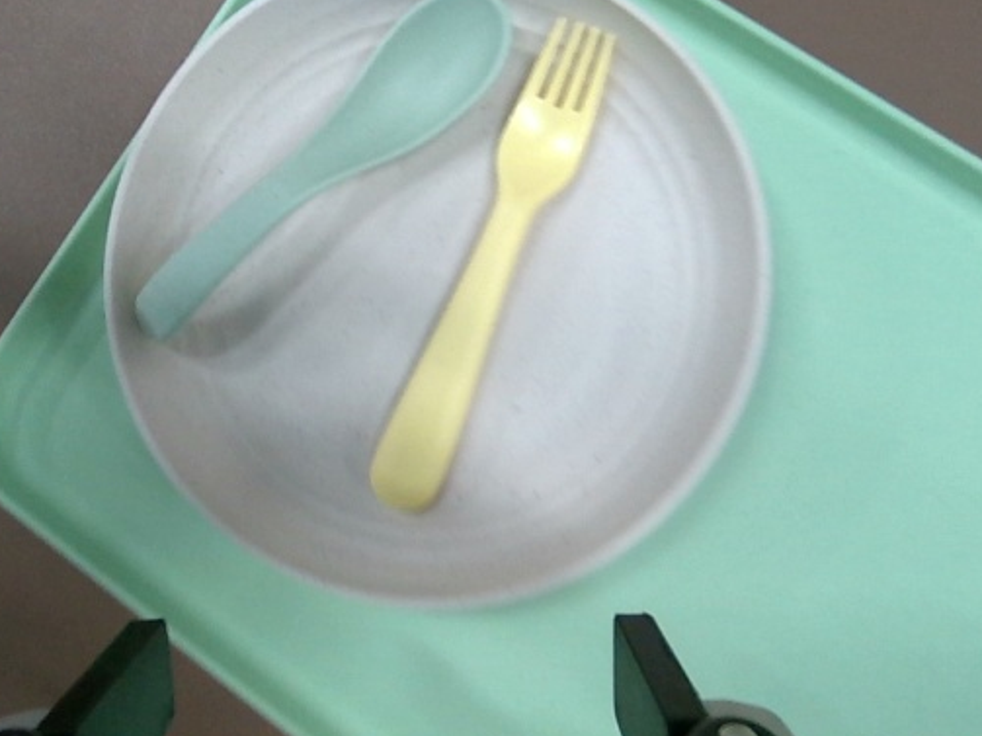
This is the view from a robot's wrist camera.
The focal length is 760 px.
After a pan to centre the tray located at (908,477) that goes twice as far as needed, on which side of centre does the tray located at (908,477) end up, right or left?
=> left
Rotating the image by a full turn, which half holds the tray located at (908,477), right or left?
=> right
